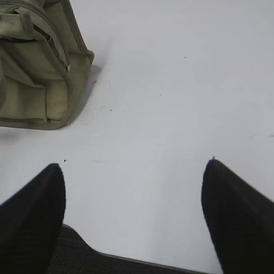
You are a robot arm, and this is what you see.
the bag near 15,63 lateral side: left
